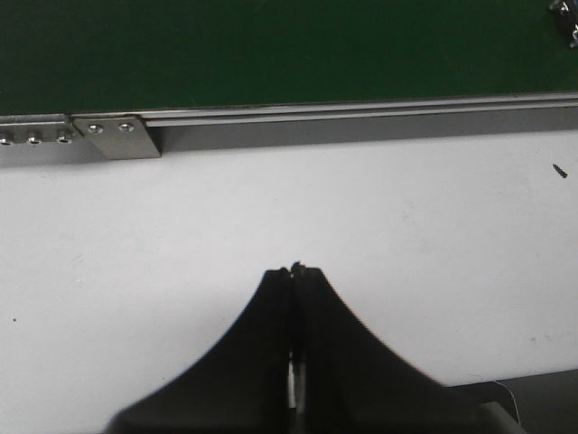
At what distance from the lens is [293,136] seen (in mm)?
318

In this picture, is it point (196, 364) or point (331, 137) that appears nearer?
point (196, 364)

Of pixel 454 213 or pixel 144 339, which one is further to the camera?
pixel 454 213

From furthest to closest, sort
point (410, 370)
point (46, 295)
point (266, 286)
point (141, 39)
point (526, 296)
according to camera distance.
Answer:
point (526, 296) > point (46, 295) > point (141, 39) > point (266, 286) > point (410, 370)

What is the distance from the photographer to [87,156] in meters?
0.298

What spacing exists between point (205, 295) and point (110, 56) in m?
0.152

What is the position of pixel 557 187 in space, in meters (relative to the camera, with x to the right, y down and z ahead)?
(0.198, -0.008, 0.332)

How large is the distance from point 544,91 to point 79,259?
0.300 metres

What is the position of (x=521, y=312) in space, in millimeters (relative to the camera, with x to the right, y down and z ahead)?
(159, 78, 309)

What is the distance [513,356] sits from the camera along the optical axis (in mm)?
302

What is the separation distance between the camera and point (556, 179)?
0.334 meters

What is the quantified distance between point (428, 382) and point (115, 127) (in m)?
0.224

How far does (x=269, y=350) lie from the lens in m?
0.073

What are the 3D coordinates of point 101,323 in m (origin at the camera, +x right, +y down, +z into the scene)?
(-0.116, 0.077, 0.277)

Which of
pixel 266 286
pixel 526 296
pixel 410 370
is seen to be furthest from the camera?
pixel 526 296

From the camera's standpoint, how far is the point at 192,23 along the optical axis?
0.815 feet

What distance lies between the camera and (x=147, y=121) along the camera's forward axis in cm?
24.4

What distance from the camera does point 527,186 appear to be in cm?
33.0

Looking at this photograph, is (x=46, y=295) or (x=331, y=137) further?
(x=331, y=137)

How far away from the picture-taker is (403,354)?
0.294 meters

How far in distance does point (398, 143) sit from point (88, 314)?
0.237 meters

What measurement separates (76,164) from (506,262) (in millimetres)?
301

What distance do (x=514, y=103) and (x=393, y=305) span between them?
14.8cm
